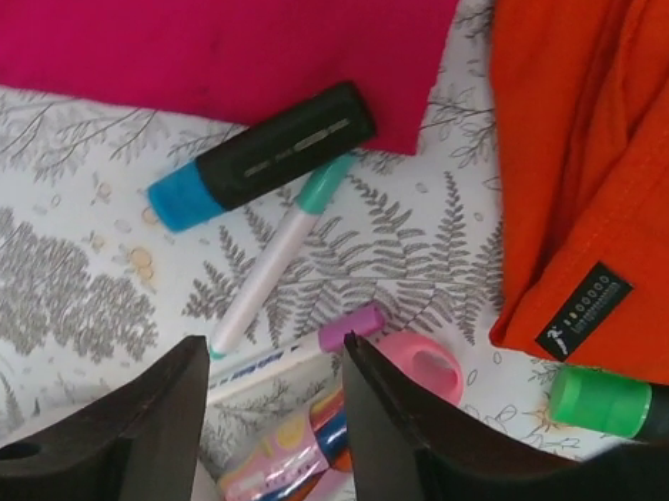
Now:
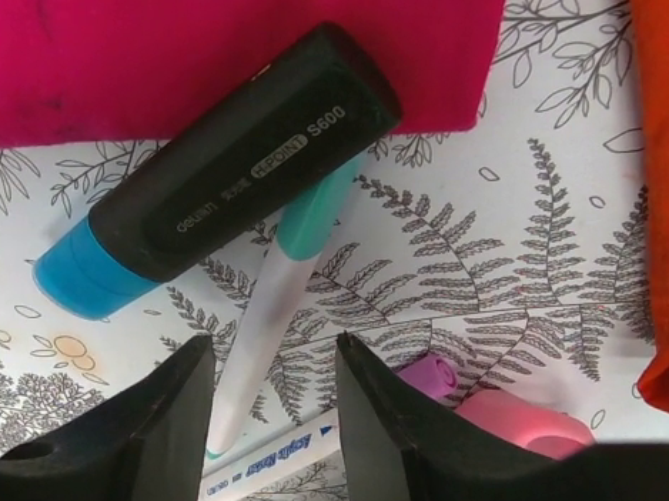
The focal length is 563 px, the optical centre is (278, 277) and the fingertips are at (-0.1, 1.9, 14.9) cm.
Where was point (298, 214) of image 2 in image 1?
[313, 184]
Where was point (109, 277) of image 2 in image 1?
[195, 200]
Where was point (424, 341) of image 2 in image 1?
[370, 295]
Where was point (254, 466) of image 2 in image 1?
[238, 373]
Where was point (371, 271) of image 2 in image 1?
[346, 237]
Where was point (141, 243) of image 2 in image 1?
[224, 178]
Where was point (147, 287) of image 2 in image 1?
[217, 211]
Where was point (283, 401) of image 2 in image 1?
[270, 327]
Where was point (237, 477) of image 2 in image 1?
[224, 381]
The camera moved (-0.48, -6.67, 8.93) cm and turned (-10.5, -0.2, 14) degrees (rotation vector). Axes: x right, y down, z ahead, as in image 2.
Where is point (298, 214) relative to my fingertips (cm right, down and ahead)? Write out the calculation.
Match in image 1: (313, 184)
Lens distortion: small
Without the rotation = (313, 184) rotated by (10.5, 0.2, -14) degrees = (279, 68)
Parallax in y = 68 - 214 = -146 px
Pixels from centre = 68 - 277 = -209 px
Depth = (focal length · move down - pixels from centre · move ahead) / parallax = (563 · (-6.67) - (-209) · 8.93) / (-146) = (-3755.21 - (-1866.37)) / (-146) = -1888.84 / (-146) = 12.9 cm
Right of the camera = (x - centre x) · depth / focal length = (298 - 278) · 12.9 / 563 = 0.5 cm
Down from the camera = (y - centre y) · depth / focal length = (214 - 277) · 12.9 / 563 = -1.4 cm
Offset = (right, down, depth) - fingertips = (0.5, -1.4, 12.9) - (-0.1, 1.9, 14.9) = (0.6, -3.3, -2.0) cm
Between the fingers? no
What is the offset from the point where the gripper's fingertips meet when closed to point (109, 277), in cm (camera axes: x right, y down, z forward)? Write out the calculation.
Match in image 1: (195, 200)
Lens distortion: small
Without the rotation = (195, 200) rotated by (10.5, 0.2, -14) degrees = (164, 116)
Parallax in y = 116 - 277 = -161 px
Pixels from centre = 116 - 277 = -161 px
Depth = (focal length · move down - pixels from centre · move ahead) / parallax = (563 · (-6.67) - (-161) · 8.93) / (-161) = (-3755.21 - (-1437.73)) / (-161) = -2317.48 / (-161) = 14.4 cm
Right of the camera = (x - centre x) · depth / focal length = (109 - 278) · 14.4 / 563 = -4.3 cm
Down from the camera = (y - centre y) · depth / focal length = (277 - 277) · 14.4 / 563 = 0.0 cm
Offset = (right, down, depth) - fingertips = (-4.3, 0.0, 14.4) - (-0.1, 1.9, 14.9) = (-4.2, -1.9, -0.5) cm
Between the fingers? maybe
